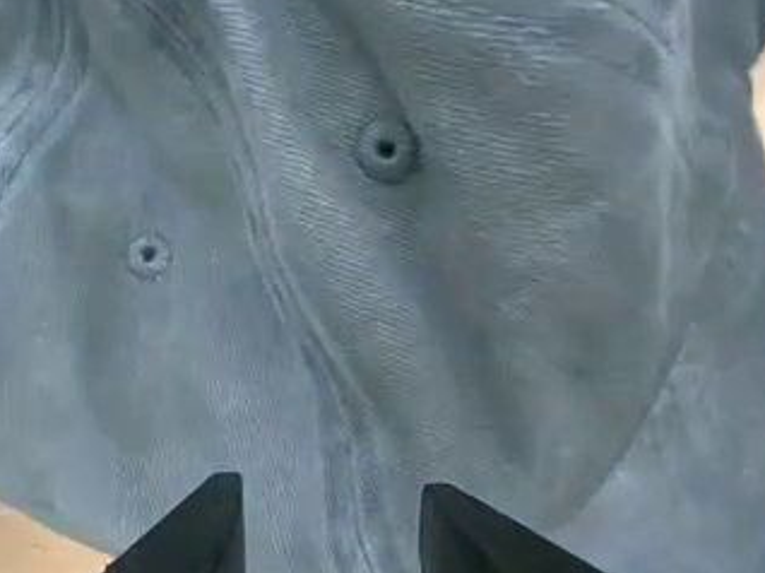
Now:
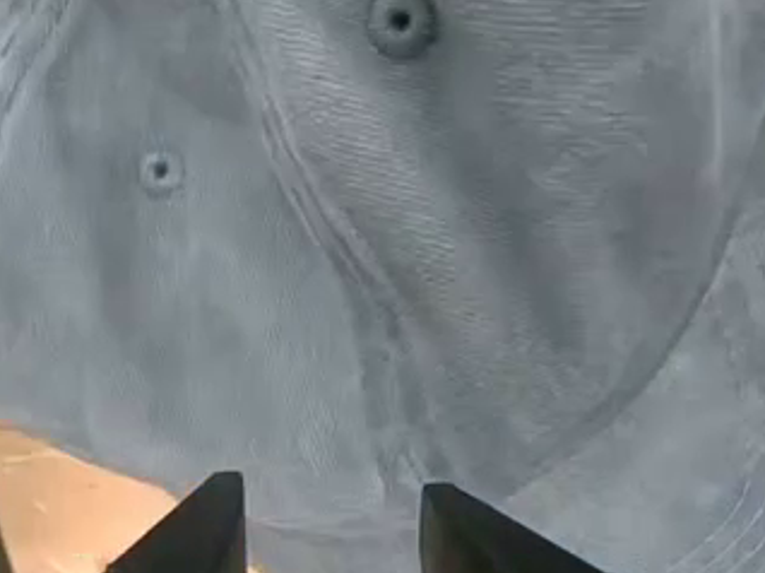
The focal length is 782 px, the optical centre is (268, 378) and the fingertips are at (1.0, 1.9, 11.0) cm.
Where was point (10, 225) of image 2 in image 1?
out of view
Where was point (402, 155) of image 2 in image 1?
[377, 269]
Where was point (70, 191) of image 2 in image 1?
[61, 265]
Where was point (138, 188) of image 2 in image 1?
[125, 269]
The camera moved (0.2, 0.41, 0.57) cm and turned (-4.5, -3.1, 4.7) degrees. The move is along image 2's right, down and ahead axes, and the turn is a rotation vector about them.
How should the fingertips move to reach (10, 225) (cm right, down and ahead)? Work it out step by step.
In image 1: out of view, so can't triangulate
Depth ~ 15.2 cm
Right of the camera = (x - centre x) * depth / focal length = (10 - 268) * 15.2 / 782 = -5.0 cm
Down from the camera = (y - centre y) * depth / focal length = (225 - 378) * 15.2 / 782 = -3.0 cm
From the fingertips = (right, down, depth) - fingertips = (-5.0, -3.0, 15.2) - (1.0, 1.9, 11.0) = (-6.0, -4.9, 4.2) cm
Would closing now pinch that exact spot? no
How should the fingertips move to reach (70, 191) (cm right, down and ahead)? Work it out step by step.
In image 1: (61, 265)
Lens distortion: small
With the camera's turn undone = (61, 265) rotated by (4.5, 3.1, -4.7) degrees = (92, 219)
Disparity in y = 219 - 191 = 28 px
Pixels from centre = 219 - 378 = -159 px
Depth = (focal length * move down - pixels from centre * move ahead) / disparity = (782 * 0.41 - (-159) * 0.57) / 28 = (320.62 - (-90.63)) / 28 = 411.25 / 28 = 14.7 cm
Right of the camera = (x - centre x) * depth / focal length = (70 - 268) * 14.7 / 782 = -3.7 cm
Down from the camera = (y - centre y) * depth / focal length = (191 - 378) * 14.7 / 782 = -3.5 cm
From the fingertips = (right, down, depth) - fingertips = (-3.7, -3.5, 14.7) - (1.0, 1.9, 11.0) = (-4.7, -5.4, 3.7) cm
Would closing now pinch that exact spot? no
